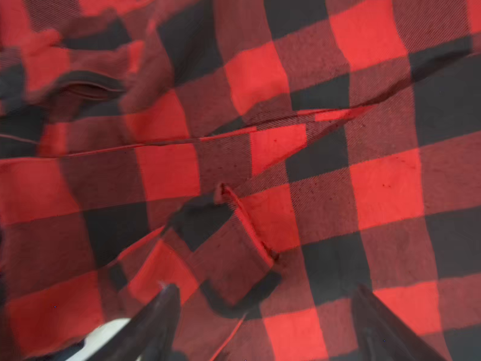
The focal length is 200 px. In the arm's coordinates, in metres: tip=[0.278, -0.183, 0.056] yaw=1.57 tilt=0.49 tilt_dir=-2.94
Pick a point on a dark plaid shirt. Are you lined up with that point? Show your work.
Dark plaid shirt: pixel (261, 153)
Spot straight below the gripper: (266, 271)
Offset right in the image ~ -0.003 m
Offset up in the image ~ 0.068 m
Image right, in the arm's axes = (cos(yaw), sin(yaw)) = (cos(1.57), sin(1.57)) = (0.001, 1.000)
Image up, in the arm's axes = (-sin(yaw), cos(yaw)) = (-1.000, 0.001)
Move = offset right * image right + offset up * image up = -0.003 * (0.001, 1.000) + 0.068 * (-1.000, 0.001) = (-0.068, -0.003) m
Goal = tip + move = (0.278, -0.183) + (-0.068, -0.003) = (0.210, -0.186) m
Distance to move = sqrt((-0.068)**2 + (-0.003)**2) = 0.068 m
Lined up (within 0.02 m)? 0.068 >= 0.02, so no
